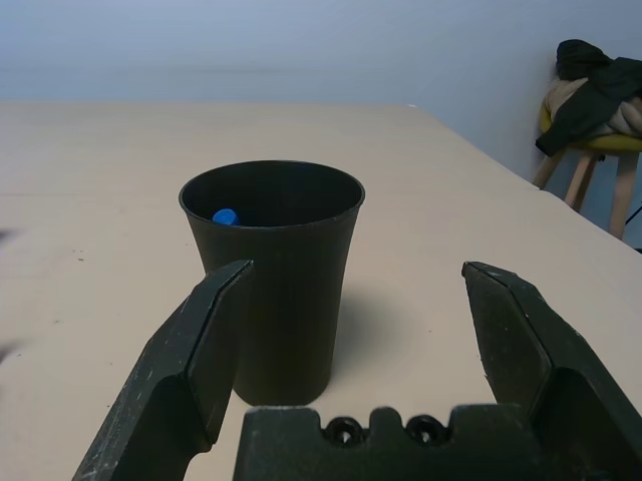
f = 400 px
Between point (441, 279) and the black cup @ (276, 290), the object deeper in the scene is point (441, 279).
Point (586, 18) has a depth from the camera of 52.1 inches.
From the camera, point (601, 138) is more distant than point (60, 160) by 24.5 inches.
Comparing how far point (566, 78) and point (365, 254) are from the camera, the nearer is point (365, 254).
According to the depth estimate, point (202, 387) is 3.4 inches from the camera.
